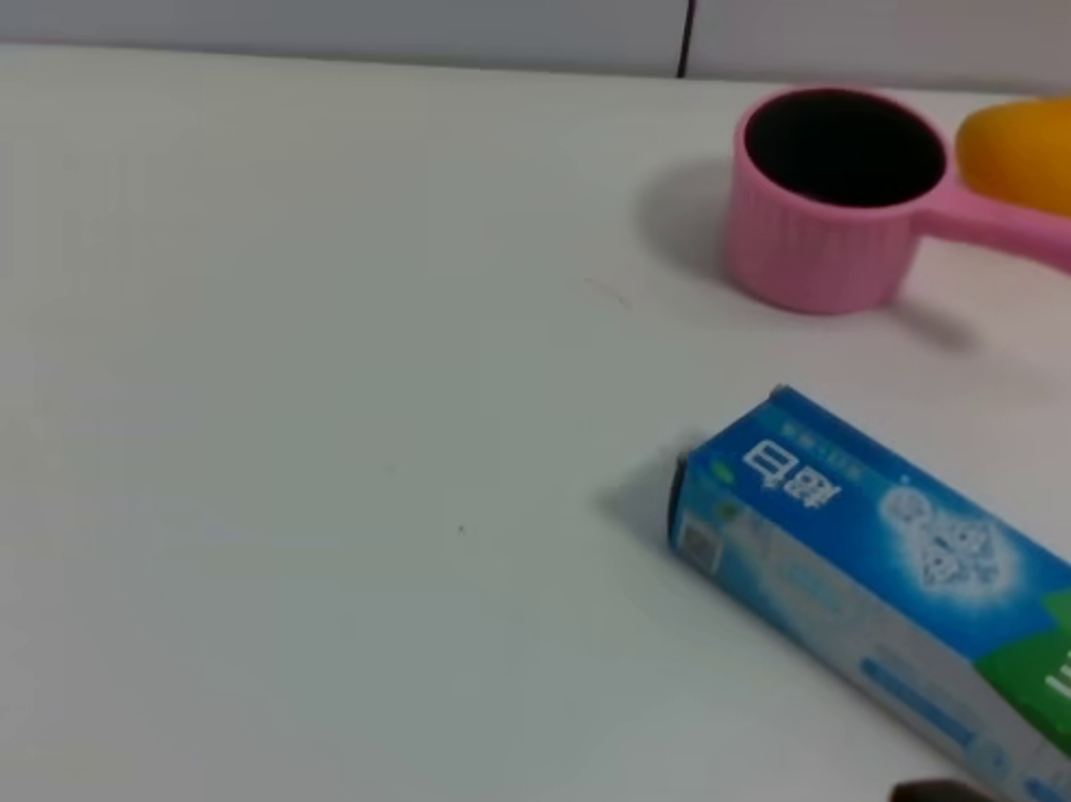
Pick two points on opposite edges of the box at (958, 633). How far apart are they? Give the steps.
Real size ~ 7.0 cm
Edge pixels: (904, 715), (1025, 535)
Size in the image = sqrt((1025 - 904)**2 + (715 - 535)**2) = 217 px
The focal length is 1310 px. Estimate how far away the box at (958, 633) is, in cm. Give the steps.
Depth = focal length * real size / size in the image = 1310 * 7.0 / 217 = 42.3 cm
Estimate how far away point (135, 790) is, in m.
0.398
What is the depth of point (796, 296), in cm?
55.3
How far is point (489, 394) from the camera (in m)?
0.516
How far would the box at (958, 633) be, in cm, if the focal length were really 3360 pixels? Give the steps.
Depth = focal length * real size / size in the image = 3360 * 7.0 / 217 = 108.4 cm
